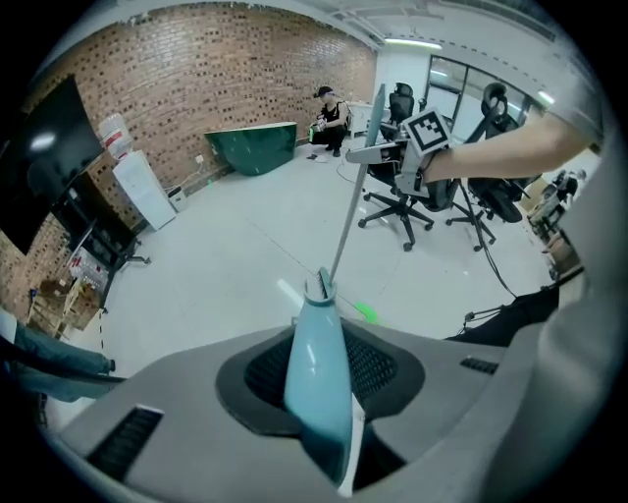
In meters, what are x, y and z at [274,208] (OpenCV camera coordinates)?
(-0.355, -0.350, 1.245)

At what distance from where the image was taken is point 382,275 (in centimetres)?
84.9

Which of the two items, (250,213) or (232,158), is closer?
(250,213)

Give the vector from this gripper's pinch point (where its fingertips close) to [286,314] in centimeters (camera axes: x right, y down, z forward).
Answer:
(-15.8, 29.4, 61.4)

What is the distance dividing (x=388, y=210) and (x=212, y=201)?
171.1 cm

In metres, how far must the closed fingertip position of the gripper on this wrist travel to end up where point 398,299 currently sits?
0.83

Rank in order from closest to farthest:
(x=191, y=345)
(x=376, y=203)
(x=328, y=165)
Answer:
(x=191, y=345) < (x=376, y=203) < (x=328, y=165)

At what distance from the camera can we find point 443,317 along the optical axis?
25.90 inches

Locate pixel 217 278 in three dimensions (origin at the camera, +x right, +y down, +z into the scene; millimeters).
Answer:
(-631, 195, 845)

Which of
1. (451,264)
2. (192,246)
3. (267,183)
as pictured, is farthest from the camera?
(267,183)

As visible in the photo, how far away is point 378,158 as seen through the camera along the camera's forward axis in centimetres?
23.3

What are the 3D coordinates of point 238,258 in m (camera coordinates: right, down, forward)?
(-0.516, 0.071, 0.937)

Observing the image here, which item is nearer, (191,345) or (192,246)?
(191,345)

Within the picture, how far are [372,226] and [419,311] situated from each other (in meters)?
0.68

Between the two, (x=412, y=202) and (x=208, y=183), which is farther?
(x=208, y=183)

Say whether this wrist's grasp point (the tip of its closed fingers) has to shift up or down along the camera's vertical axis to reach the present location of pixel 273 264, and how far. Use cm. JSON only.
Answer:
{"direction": "down", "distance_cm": 4.9}

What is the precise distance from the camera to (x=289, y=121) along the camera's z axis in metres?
1.92

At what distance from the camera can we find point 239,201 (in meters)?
1.34

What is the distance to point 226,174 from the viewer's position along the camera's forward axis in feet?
5.74

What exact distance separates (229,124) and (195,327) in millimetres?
2182

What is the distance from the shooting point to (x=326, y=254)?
946 millimetres

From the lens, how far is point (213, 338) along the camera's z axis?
629 mm

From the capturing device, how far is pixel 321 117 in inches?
64.83

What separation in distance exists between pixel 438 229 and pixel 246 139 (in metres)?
2.04

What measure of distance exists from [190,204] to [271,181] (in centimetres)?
99.6

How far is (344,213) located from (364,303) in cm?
73.3

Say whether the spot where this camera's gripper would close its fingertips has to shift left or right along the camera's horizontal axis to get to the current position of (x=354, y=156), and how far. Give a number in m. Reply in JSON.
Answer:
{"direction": "right", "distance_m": 0.070}
